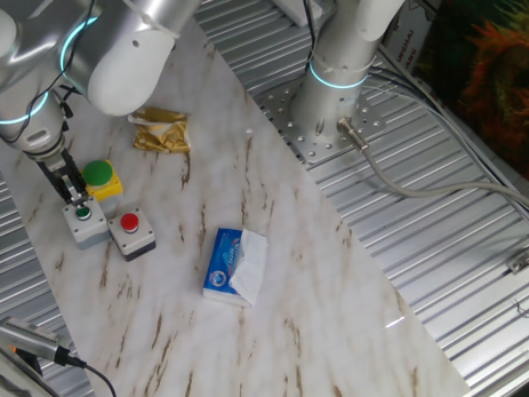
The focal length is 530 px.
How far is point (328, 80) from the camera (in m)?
1.08
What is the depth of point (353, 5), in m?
0.91
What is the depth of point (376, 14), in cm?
91.4
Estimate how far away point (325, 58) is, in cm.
104.8
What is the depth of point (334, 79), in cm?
107.5
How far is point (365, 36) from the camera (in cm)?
96.8
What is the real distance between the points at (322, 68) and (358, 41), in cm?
10.3
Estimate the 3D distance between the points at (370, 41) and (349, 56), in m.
0.05
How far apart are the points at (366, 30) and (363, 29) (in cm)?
0.6
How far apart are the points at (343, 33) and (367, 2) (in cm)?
9.6
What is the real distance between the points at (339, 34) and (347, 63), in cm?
6.7
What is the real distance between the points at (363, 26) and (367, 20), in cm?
2.0
